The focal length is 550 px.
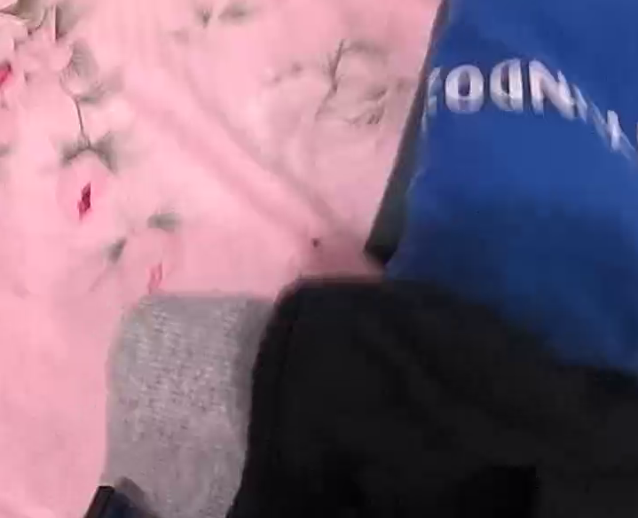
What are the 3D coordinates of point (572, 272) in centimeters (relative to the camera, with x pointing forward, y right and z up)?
(10.7, 5.4, -0.1)

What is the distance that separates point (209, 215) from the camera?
160mm

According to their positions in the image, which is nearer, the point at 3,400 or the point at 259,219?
the point at 3,400

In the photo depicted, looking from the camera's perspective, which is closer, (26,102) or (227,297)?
(227,297)

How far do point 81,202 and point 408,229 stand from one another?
103 mm

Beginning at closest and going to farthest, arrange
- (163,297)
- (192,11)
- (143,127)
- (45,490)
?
(45,490), (163,297), (143,127), (192,11)

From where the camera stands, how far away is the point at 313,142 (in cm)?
17.4

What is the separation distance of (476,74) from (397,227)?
0.047 m

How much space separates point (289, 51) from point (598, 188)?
0.417 feet

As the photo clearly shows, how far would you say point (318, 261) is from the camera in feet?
0.499

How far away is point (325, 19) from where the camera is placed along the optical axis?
0.206 meters

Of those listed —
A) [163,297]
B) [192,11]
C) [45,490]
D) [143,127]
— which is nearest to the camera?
[45,490]

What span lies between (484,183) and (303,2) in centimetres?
13.8

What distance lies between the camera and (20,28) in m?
0.210

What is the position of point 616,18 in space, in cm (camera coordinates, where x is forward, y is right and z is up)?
(12.9, 8.7, 7.2)

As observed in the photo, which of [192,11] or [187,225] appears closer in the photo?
[187,225]

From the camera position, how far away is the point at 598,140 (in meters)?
0.117

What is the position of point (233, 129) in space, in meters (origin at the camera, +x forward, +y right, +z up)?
(0.177, -0.027, 0.043)

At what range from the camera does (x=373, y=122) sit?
0.178 m

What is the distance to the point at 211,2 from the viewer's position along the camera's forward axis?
0.698 ft

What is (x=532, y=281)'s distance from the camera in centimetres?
10.9

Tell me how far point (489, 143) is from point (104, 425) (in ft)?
0.381

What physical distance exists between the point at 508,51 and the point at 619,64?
0.106 ft
